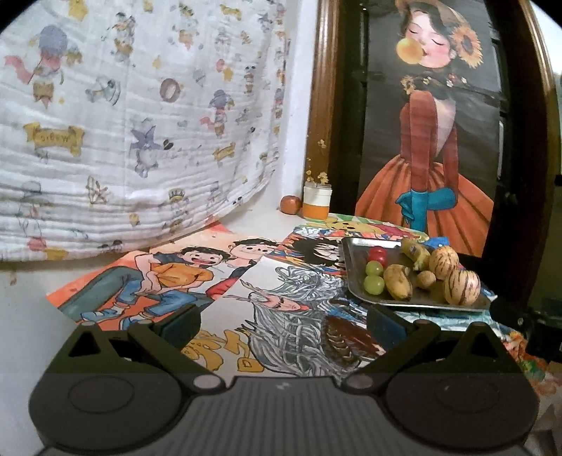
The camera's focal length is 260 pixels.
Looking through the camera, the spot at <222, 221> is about 21.8in away.
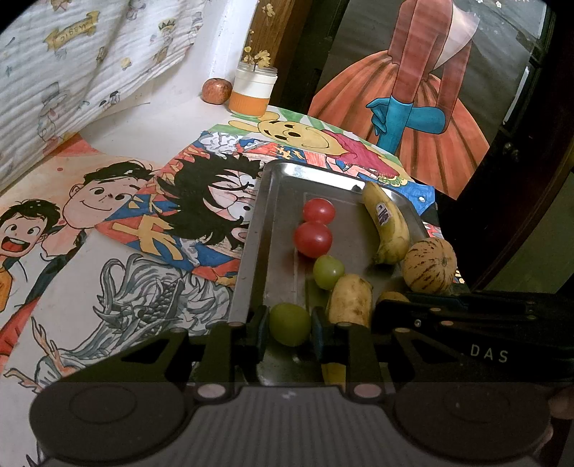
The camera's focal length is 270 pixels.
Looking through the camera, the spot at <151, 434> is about 1.6in away.
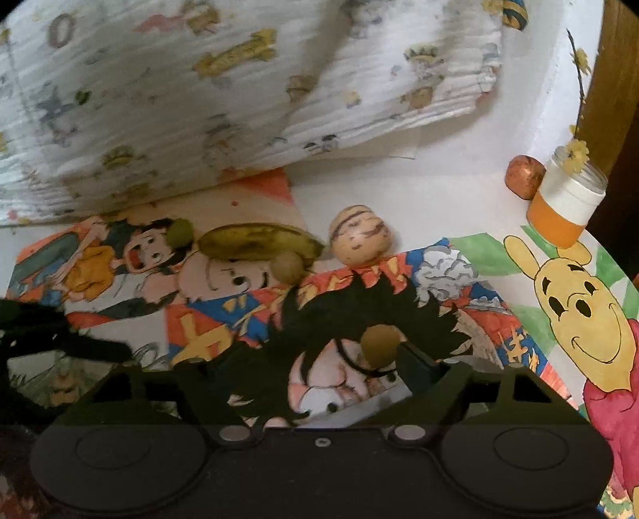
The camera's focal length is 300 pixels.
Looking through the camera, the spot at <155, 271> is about 9.7in away.
